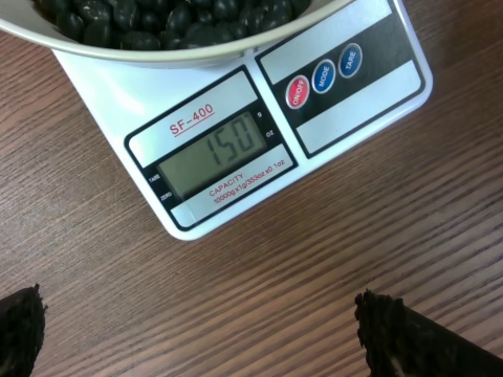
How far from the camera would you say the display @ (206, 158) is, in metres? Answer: The depth is 0.165 metres.
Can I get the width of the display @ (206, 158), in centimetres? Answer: The display @ (206, 158): about 2.0 centimetres.
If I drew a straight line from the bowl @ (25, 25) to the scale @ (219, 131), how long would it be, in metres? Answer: Looks like 0.095 metres.
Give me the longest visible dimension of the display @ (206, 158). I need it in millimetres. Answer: 50 millimetres, roughly.
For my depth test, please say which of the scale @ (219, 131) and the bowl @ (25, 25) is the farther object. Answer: The scale is further away.
